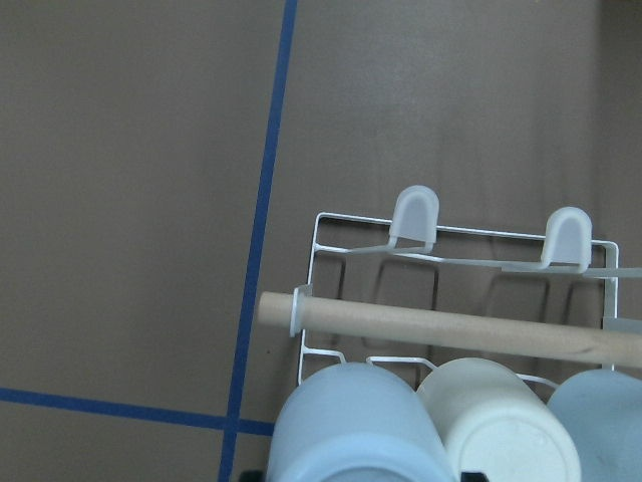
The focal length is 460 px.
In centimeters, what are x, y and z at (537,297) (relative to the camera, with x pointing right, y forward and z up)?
(16.5, 35.7, -4.5)

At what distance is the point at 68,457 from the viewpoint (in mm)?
352

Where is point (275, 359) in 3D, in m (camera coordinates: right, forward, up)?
(-0.036, 0.356, -0.092)

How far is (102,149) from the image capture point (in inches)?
14.87

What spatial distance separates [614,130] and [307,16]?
0.27m

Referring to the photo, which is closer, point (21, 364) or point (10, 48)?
point (21, 364)

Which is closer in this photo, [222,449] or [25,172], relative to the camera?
[222,449]

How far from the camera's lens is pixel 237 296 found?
362 mm

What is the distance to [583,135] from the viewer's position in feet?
1.21

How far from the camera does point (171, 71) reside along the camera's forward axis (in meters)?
0.38

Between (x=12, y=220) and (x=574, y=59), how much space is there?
473 mm

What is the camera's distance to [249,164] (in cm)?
37.3

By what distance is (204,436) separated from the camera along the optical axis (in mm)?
352

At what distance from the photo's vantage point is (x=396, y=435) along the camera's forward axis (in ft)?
0.46

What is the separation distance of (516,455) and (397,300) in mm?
170

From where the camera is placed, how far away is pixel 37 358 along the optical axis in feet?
1.18

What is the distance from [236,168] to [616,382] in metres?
0.29

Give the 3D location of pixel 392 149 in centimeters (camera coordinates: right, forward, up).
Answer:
(5.7, 37.2, 7.2)

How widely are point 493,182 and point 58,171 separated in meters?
0.35

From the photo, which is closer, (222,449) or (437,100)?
(222,449)

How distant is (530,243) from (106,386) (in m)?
0.35
